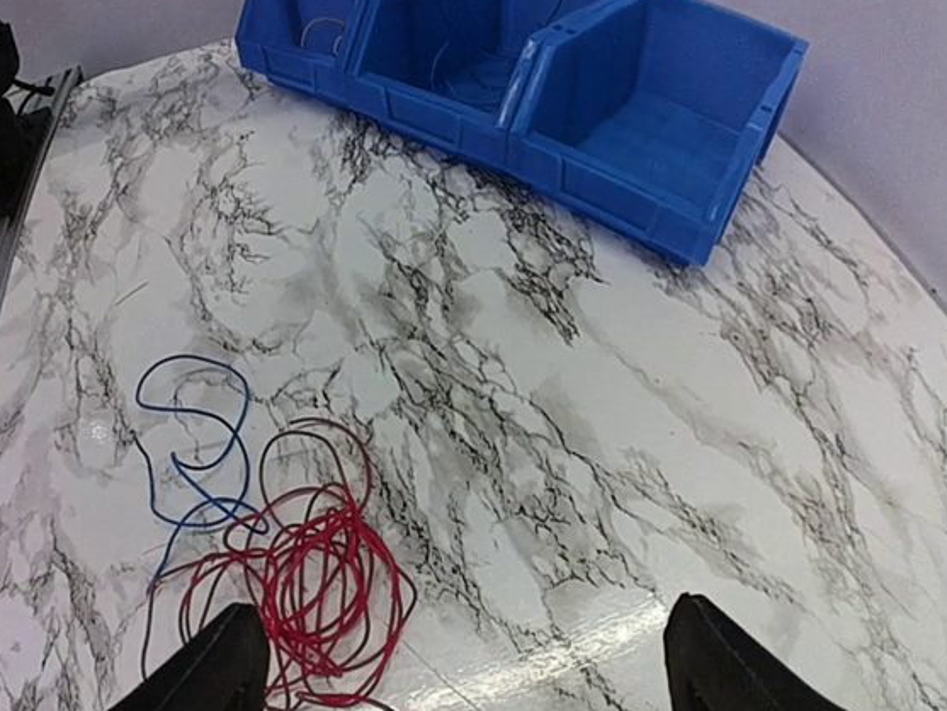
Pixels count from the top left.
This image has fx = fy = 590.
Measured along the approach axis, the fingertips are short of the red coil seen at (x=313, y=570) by 12.1 cm.
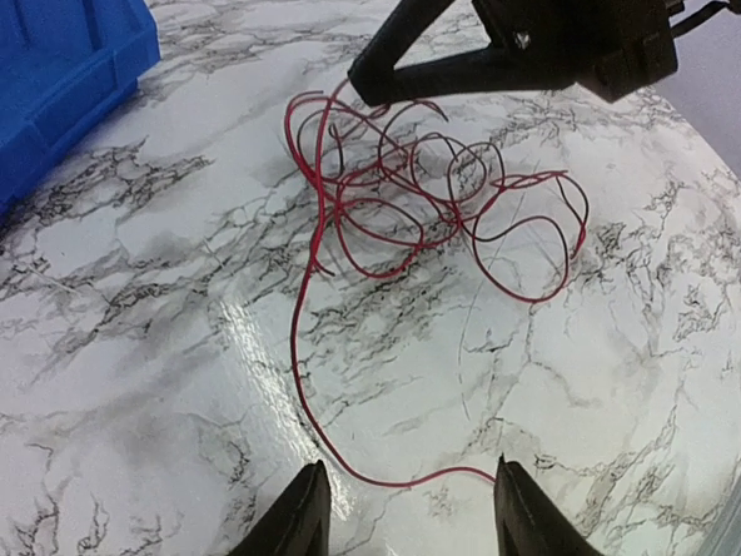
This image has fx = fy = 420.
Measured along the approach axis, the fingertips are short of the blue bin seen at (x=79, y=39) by 22.6 cm.
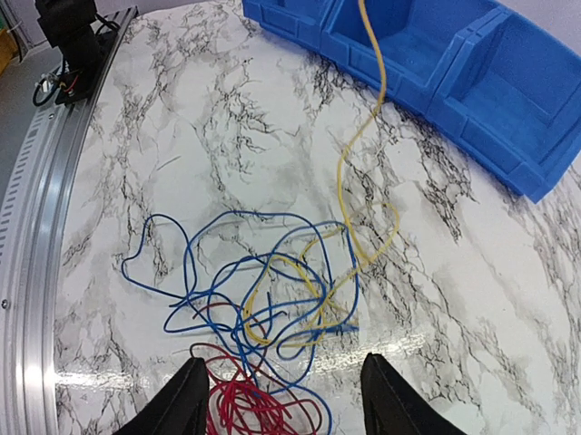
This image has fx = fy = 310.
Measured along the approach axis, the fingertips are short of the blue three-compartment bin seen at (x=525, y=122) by 28.9 cm.
